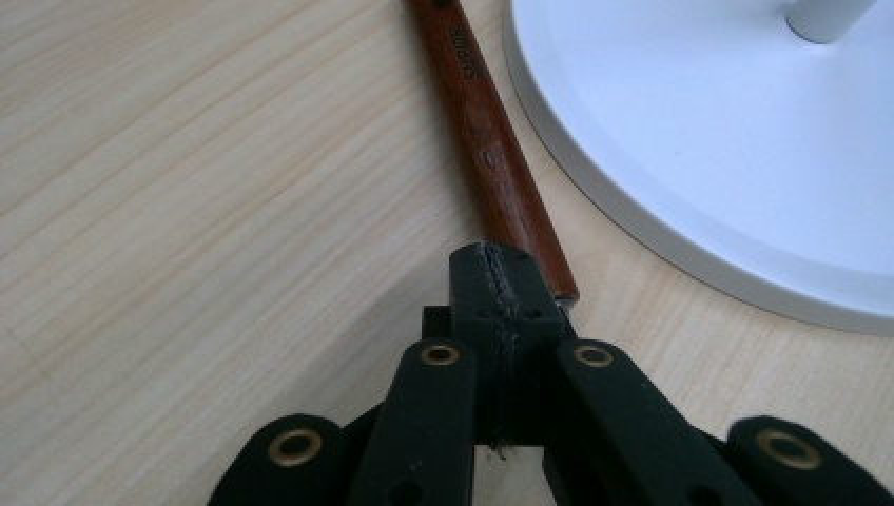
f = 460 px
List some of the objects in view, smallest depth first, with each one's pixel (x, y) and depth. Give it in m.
1. brown wooden handle: [509, 203]; 0.118 m
2. white round base: [755, 157]; 0.133 m

